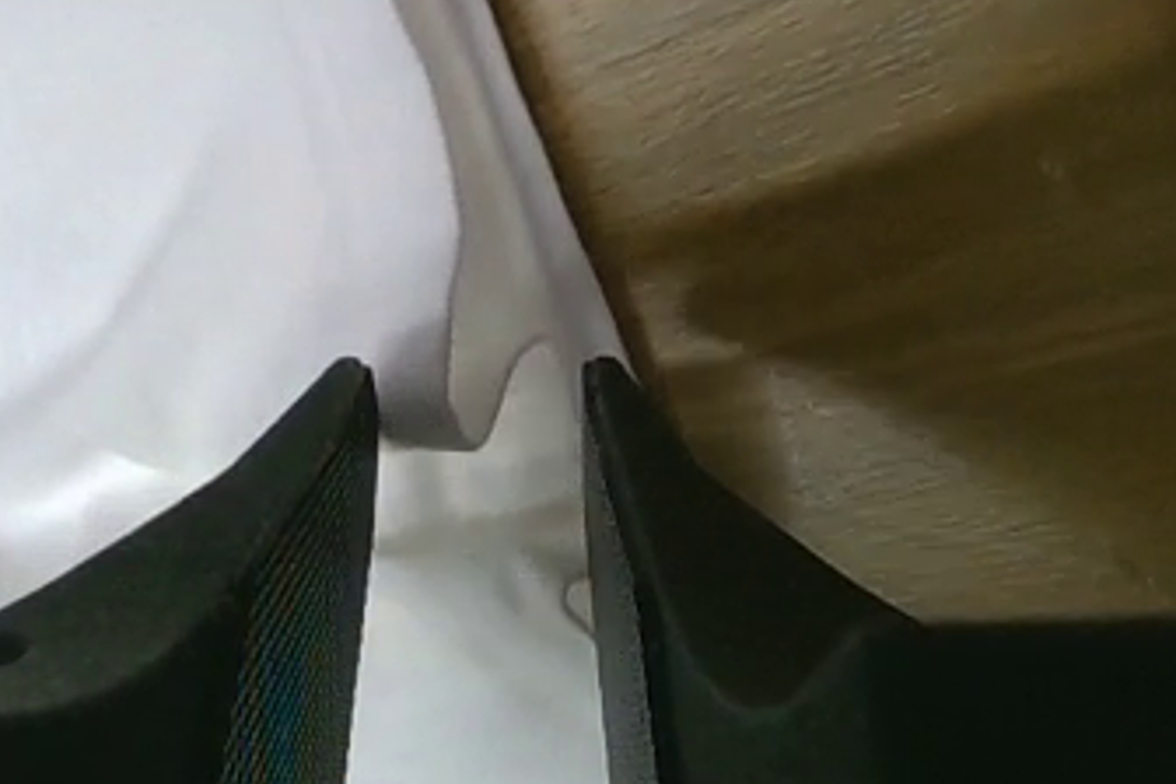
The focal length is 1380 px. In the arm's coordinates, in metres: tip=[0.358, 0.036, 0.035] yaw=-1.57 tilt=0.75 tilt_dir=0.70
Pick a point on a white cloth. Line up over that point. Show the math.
White cloth: pixel (141, 127)
Spot straight below the gripper: (539, 340)
Offset right in the image: about -0.064 m
Offset up in the image: about 0.017 m
Image right, in the arm's axes = (cos(yaw), sin(yaw)) = (cos(-1.57), sin(-1.57)) = (0.001, -1.000)
Image up, in the arm's axes = (-sin(yaw), cos(yaw)) = (1.000, 0.001)
Move = offset right * image right + offset up * image up = -0.064 * (0.001, -1.000) + 0.017 * (1.000, 0.001) = (0.017, 0.064) m
New position = tip + move = (0.358, 0.036) + (0.017, 0.064) = (0.375, 0.100) m
Distance to move = sqrt(0.017^2 + 0.064^2) = 0.066 m
Lined up before moving (within 0.02 m)? 0.066 >= 0.02, so no
